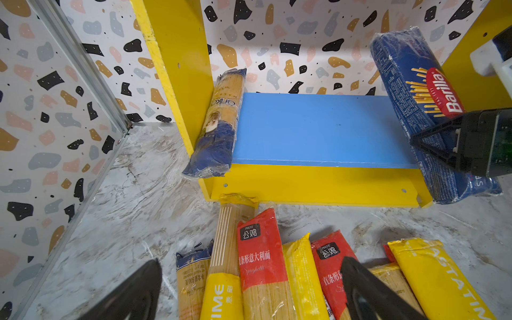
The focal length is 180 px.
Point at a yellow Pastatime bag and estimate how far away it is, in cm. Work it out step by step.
Location: (448, 299)
Edges: (416, 298), (458, 268)
Size in pixels = sqrt((458 - 416)**2 + (298 - 268)**2) = 52 px
True size ~ 8.4 cm
Distance from the camera = focal length * true size / size in pixels = 180 * 8.4 / 52 = 29.1 cm
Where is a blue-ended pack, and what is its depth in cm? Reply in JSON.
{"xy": [425, 100], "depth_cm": 25.8}
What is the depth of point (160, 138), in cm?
54.3
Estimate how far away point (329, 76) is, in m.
0.509
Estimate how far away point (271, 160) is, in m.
0.305
